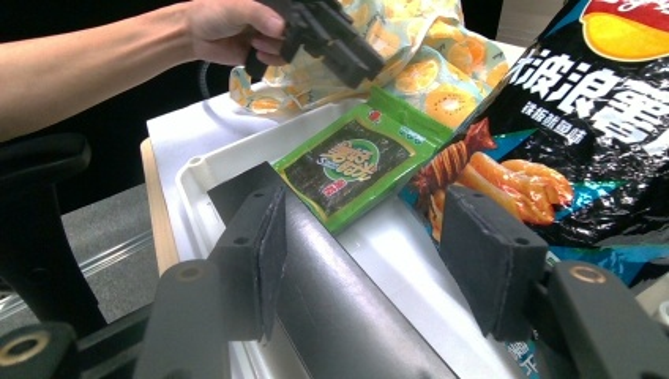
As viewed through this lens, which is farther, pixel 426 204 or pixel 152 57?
pixel 152 57

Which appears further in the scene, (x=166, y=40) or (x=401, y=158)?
(x=166, y=40)

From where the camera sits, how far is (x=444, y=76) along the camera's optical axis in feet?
1.11

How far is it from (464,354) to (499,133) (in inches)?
4.86

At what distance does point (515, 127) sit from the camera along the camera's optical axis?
17.9cm

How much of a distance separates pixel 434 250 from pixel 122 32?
344mm

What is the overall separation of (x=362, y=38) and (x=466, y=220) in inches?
11.13

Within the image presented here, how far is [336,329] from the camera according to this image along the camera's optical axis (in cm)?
15.6

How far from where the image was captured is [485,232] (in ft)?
0.26

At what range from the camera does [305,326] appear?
6.31 inches

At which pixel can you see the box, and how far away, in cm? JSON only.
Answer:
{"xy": [332, 302], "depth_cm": 16.6}

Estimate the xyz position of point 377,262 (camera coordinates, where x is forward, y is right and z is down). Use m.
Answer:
(0.246, 0.031, 0.053)

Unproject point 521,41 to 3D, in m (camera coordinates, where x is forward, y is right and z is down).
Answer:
(1.520, 0.836, -0.655)

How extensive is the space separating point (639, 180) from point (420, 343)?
4.32 inches

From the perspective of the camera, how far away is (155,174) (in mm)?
406

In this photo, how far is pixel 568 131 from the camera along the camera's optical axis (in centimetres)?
15.6

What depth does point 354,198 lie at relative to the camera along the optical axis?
27.1 cm

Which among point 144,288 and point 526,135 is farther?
point 144,288
